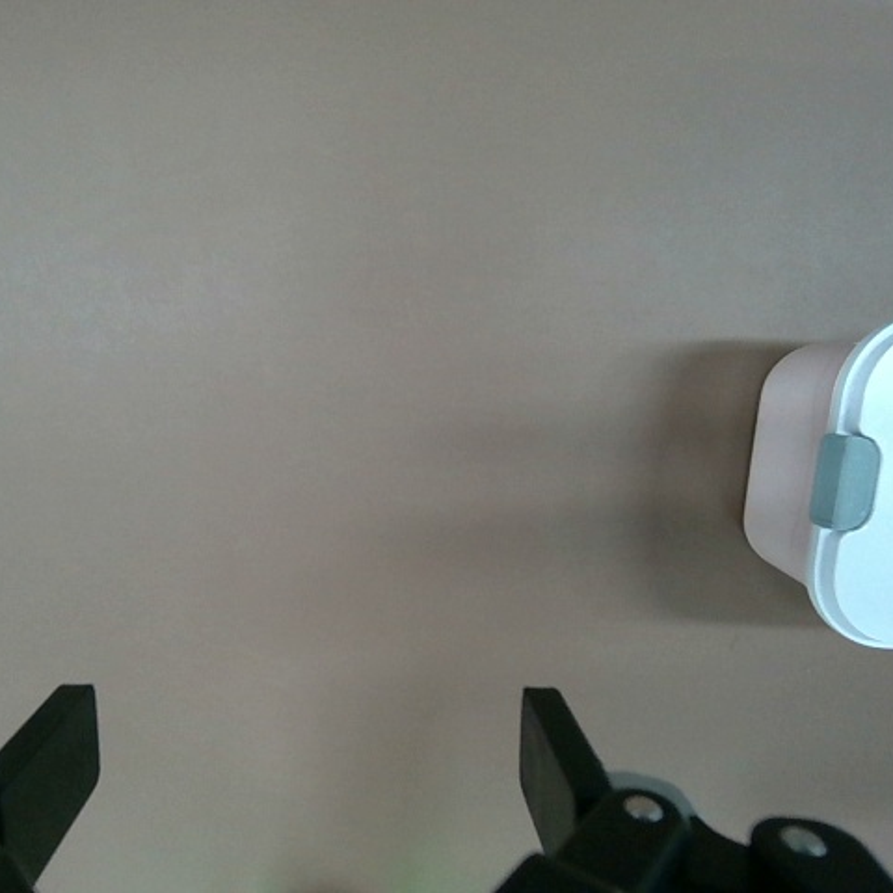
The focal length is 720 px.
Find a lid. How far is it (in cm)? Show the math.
Location: (875, 575)
Opposite edges: (875, 333), (875, 644)
Span in the image = 644 − 333 = 311 px
Actual span ≈ 21.9 cm
Distance = focal length × actual span / span in the image = 720 × 21.9 / 311 = 50.7 cm
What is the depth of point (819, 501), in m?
0.496
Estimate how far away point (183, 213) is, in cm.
59.7
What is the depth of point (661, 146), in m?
0.600
